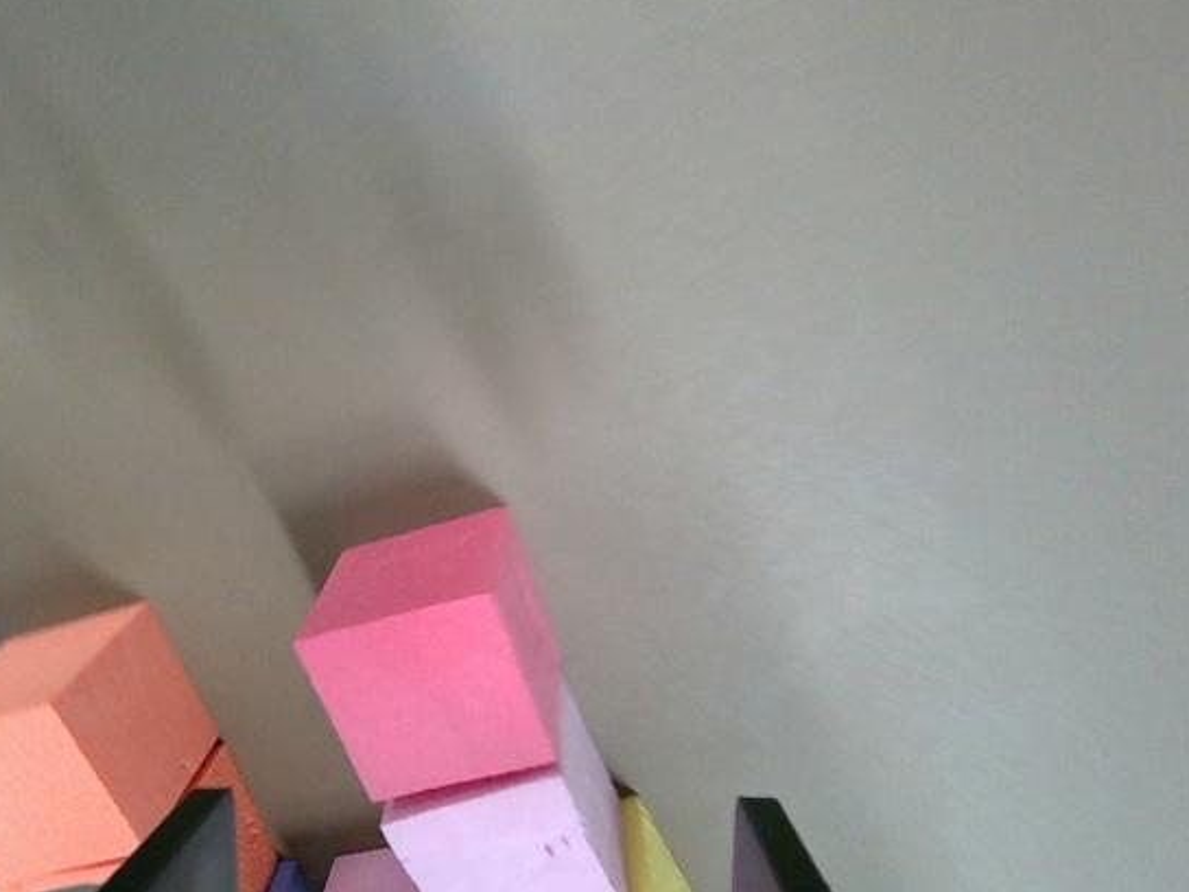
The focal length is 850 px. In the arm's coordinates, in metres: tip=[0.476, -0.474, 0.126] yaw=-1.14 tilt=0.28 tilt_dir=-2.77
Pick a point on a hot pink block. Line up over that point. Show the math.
Hot pink block: pixel (429, 652)
Spot straight below the gripper: (504, 663)
Offset right in the image: about -0.019 m
Offset up in the image: about 0.003 m
Image right, in the arm's axes = (cos(yaw), sin(yaw)) = (cos(-1.14), sin(-1.14)) = (0.418, -0.909)
Image up, in the arm's axes = (-sin(yaw), cos(yaw)) = (0.909, 0.418)
Move = offset right * image right + offset up * image up = -0.019 * (0.418, -0.909) + 0.003 * (0.909, 0.418) = (-0.005, 0.019) m
Goal = tip + move = (0.476, -0.474) + (-0.005, 0.019) = (0.471, -0.455) m
Length of the move = sqrt((-0.005)^2 + 0.019^2) = 0.01965 m
Lined up to begin with (within 0.02 m)? 0.01965 < 0.02, so yes
